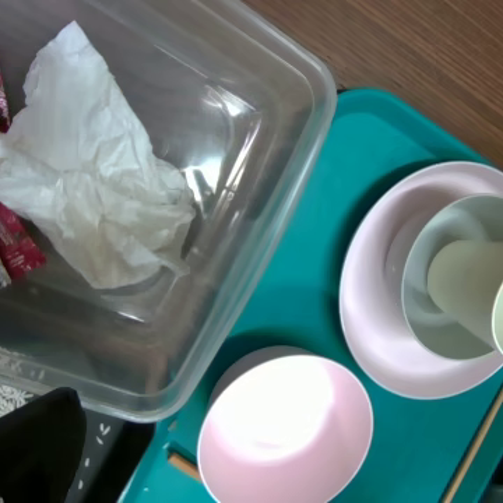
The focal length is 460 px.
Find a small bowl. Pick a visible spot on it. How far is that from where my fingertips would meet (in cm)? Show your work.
Where the fingertips would meet: pixel (299, 413), depth ≈ 9.5 cm
Small bowl: pixel (288, 425), depth ≈ 33.7 cm
Forward = object depth - fingertip depth = 33.7 - 9.5 = 24.2 cm
Right of the fingertips ≈ -1.0 cm
Down from the fingertips ≈ 9.4 cm
Total distance = √(forward² + right² + down²) = √(24.2² + (-1.0)² + 9.4²) = 26.0 cm
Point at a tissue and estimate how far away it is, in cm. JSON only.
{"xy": [70, 168], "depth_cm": 24.0}
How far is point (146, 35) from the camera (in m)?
0.27
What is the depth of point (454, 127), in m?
0.35
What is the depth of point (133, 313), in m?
0.30
